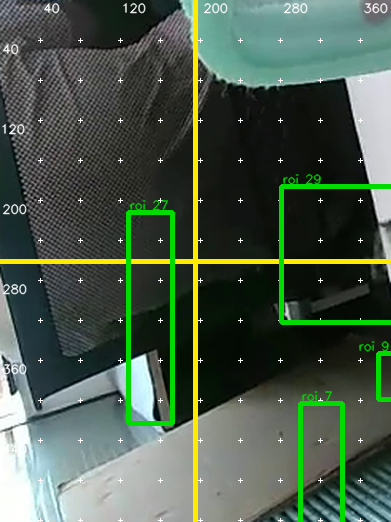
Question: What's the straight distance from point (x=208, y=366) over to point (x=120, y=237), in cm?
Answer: 88.3 centimeters.

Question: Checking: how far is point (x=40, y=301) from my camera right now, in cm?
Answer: 71.2 centimeters.

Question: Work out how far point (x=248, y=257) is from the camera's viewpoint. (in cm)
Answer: 81.0 centimeters.

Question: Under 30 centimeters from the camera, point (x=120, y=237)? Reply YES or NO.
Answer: NO.

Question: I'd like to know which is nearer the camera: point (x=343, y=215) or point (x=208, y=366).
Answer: Point (x=343, y=215).

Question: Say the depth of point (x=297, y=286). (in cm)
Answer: 81.8 centimeters.

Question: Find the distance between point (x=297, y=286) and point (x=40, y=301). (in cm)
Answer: 28.4 centimeters.

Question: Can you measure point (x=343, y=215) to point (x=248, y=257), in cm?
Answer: 12.0 centimeters.

